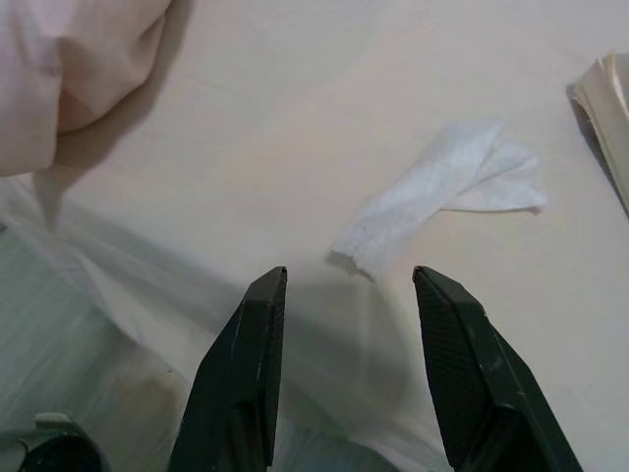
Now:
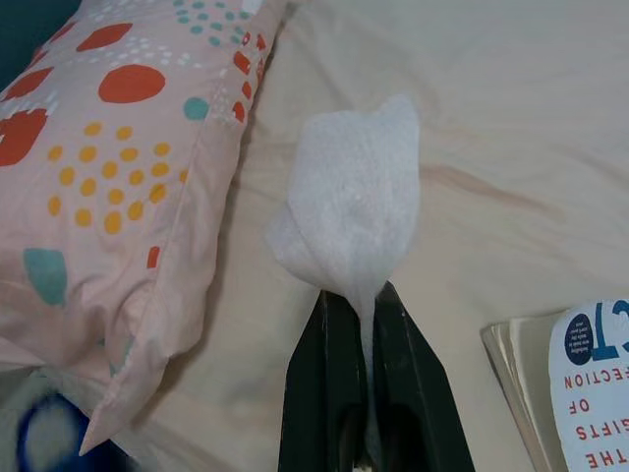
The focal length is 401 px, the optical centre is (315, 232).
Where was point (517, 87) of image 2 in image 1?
out of view
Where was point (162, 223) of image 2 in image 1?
out of view
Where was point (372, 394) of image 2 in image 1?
on the gripper
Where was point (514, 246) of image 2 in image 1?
out of view
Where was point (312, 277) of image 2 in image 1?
moved
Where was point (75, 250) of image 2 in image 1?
out of view
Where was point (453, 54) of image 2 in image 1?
out of view
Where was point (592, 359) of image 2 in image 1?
out of view
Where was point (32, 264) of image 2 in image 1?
out of view
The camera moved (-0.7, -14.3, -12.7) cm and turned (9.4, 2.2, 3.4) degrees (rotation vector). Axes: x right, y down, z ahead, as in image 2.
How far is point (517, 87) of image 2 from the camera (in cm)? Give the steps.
In image 1: out of view, so can't triangulate
Depth ≈ 49.5 cm
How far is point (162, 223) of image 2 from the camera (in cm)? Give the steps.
In image 1: out of view, so can't triangulate
Depth ≈ 31.9 cm
